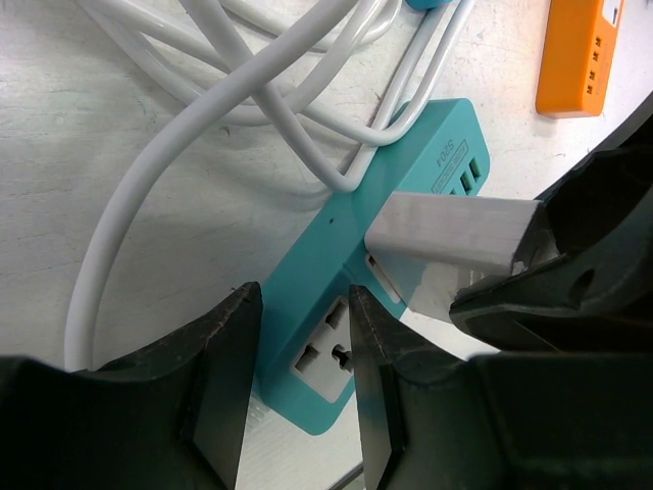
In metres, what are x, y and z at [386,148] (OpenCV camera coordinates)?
(0.030, -0.045, 0.180)

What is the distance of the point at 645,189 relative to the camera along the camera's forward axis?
10.3cm

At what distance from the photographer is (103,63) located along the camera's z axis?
0.370ft

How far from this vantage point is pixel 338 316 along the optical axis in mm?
150

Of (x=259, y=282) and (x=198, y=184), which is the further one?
(x=259, y=282)

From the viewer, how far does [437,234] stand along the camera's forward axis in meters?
0.132

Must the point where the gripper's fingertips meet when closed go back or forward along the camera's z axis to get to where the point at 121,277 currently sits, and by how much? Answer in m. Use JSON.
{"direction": "back", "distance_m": 0.022}

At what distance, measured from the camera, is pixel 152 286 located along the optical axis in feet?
0.441

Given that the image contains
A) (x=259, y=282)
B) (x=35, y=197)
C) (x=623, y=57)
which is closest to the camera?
(x=35, y=197)

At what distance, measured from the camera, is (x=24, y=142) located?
0.105 metres

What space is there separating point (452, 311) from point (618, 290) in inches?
3.08

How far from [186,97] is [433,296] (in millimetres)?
111

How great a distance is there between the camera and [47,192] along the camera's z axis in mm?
110

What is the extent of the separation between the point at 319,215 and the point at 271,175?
0.028 m

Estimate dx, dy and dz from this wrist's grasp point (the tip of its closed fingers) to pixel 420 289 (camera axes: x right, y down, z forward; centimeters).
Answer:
(4.4, -0.1, 0.4)

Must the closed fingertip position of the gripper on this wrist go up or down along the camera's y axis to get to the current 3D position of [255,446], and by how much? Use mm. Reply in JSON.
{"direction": "down", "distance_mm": 71}

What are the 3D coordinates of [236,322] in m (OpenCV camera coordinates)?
(-0.022, 0.019, 0.107)

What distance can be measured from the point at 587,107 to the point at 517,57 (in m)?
0.066

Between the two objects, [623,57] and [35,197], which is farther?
[623,57]

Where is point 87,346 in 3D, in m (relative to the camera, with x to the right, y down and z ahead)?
(-0.071, 0.030, 0.121)

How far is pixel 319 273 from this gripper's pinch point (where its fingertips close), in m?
0.010

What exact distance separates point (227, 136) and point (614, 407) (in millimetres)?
134

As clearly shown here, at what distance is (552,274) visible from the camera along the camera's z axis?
94mm

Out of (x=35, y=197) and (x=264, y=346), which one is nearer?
(x=35, y=197)

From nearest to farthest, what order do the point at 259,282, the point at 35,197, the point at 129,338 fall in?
the point at 35,197 → the point at 129,338 → the point at 259,282

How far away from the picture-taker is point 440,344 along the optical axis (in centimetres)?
26.9

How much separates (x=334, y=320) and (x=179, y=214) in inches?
2.63
